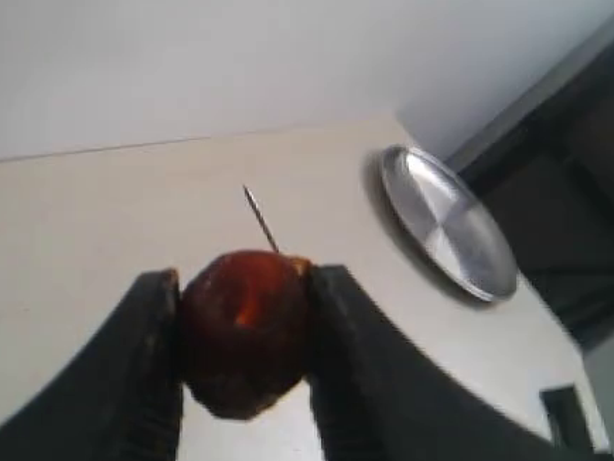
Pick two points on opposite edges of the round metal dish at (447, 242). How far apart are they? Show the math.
True size ≈ 21.5 cm
Opposite edges: (386, 149), (508, 296)
Apparent size = √((508 - 386)² + (296 - 149)²) = 191 px
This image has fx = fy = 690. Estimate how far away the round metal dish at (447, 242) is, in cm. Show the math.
Depth = focal length · true size / apparent size = 690 · 21.5 / 191 = 77.7 cm
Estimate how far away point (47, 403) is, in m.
0.078
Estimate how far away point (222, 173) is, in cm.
60.8
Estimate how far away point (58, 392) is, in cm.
8.0
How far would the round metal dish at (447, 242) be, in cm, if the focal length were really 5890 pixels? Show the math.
Depth = focal length · true size / apparent size = 5890 · 21.5 / 191 = 663.0 cm
